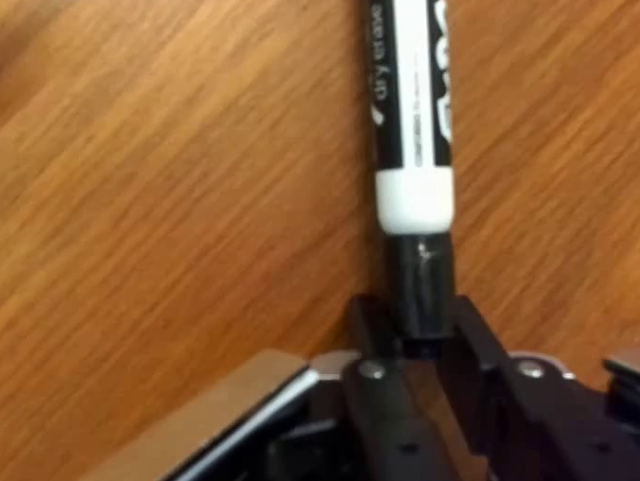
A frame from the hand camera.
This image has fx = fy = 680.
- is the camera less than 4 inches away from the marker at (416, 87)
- Nope
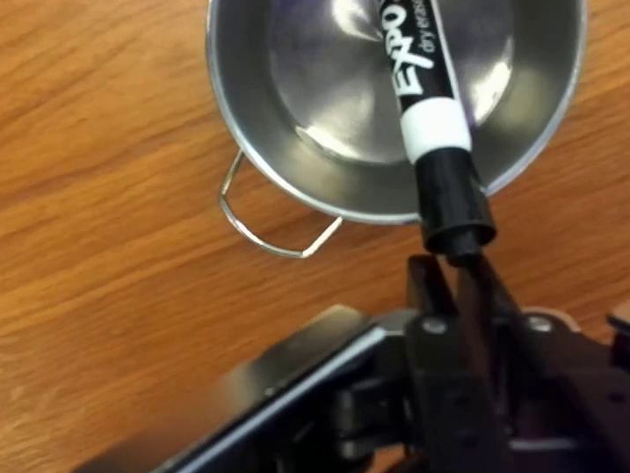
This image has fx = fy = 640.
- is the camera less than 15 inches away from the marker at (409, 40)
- Yep
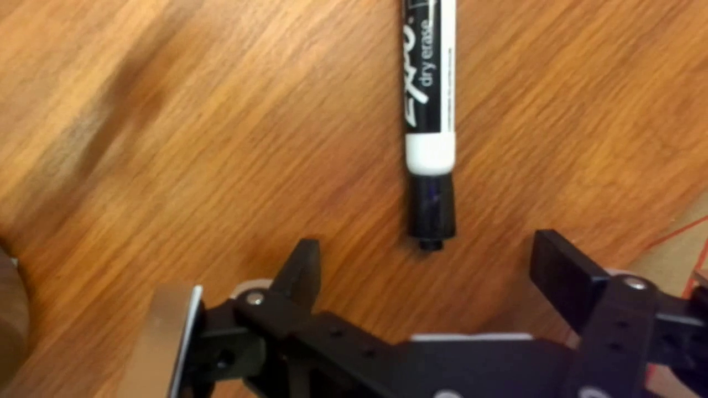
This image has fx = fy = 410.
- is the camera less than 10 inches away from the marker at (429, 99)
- Yep
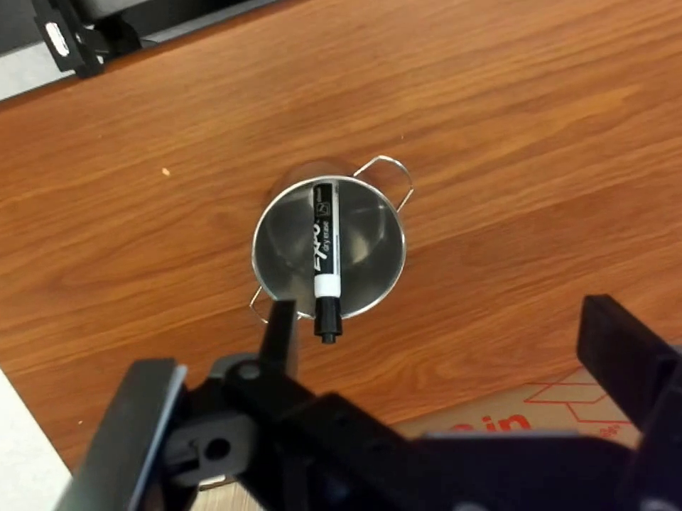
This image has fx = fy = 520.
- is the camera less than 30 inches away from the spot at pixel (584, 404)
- Yep
